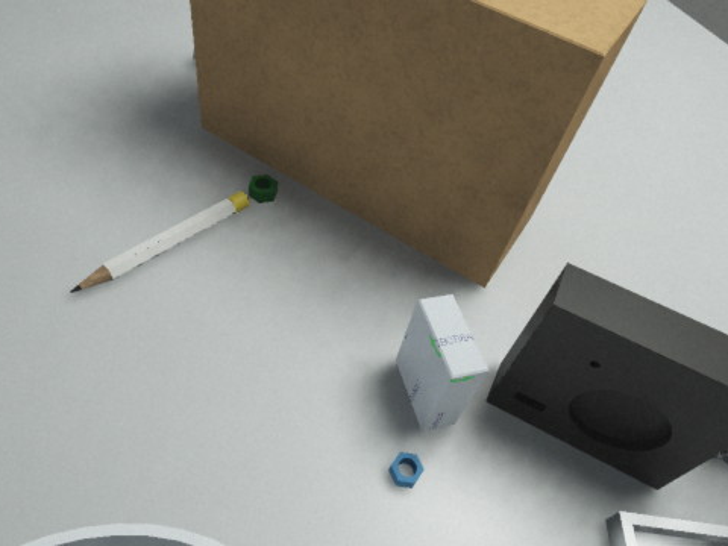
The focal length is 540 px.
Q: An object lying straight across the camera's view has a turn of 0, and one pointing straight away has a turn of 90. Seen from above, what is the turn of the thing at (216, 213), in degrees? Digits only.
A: 47
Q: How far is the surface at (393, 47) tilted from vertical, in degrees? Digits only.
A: 0
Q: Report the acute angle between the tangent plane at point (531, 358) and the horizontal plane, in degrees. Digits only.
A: 90
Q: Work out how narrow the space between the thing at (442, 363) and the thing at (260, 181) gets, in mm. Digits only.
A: 130
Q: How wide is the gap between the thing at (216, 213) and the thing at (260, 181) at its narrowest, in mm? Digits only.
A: 7
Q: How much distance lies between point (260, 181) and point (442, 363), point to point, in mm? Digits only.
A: 179
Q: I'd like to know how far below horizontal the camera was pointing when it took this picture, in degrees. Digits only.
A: 49
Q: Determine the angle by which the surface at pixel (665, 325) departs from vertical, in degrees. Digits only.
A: 90
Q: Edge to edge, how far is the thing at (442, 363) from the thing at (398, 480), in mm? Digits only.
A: 14
